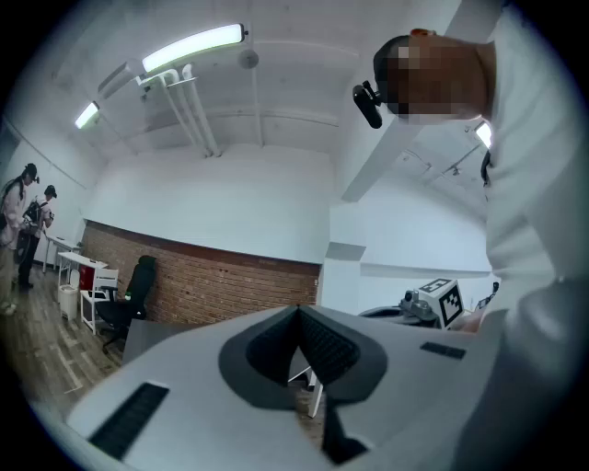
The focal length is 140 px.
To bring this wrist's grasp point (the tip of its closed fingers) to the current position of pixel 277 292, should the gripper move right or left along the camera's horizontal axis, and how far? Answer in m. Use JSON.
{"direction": "left", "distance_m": 0.197}

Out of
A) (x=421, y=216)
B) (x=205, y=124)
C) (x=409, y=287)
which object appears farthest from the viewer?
(x=421, y=216)

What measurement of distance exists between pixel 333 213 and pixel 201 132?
6.653 ft

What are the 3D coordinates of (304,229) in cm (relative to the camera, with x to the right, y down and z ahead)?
(10.9, -8.3, 155.4)

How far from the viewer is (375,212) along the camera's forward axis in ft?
5.41

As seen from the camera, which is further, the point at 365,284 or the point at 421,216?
the point at 421,216

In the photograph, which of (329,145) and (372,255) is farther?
(329,145)

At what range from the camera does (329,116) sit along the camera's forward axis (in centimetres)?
144.5

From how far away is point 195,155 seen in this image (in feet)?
5.79

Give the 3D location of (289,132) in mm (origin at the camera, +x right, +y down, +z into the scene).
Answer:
(-71, -1474, 1670)

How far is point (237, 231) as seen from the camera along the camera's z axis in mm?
1484

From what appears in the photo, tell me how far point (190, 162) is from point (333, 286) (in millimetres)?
2676

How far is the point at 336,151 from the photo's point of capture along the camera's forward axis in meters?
1.65

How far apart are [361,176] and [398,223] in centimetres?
105.9

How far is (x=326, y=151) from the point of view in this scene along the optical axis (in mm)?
1917

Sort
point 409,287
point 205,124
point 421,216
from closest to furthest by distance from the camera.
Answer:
1. point 205,124
2. point 409,287
3. point 421,216

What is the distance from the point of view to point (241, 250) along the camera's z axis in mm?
1433

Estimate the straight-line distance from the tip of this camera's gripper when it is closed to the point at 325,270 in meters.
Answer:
1.35

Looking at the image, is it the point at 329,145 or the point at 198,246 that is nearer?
the point at 198,246

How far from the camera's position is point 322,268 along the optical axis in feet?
4.79

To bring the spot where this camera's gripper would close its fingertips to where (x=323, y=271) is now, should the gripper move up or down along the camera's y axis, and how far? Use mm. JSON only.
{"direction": "down", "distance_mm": 313}

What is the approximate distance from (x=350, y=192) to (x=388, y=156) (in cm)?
53.4

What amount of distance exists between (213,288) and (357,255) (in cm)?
166.3

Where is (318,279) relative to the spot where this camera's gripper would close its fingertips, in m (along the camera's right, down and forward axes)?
(0.271, 0.432, 1.424)

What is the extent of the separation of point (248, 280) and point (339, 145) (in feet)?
6.57

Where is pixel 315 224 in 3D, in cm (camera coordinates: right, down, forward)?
(23.9, -15.0, 158.6)

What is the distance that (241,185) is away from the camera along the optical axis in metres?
1.65
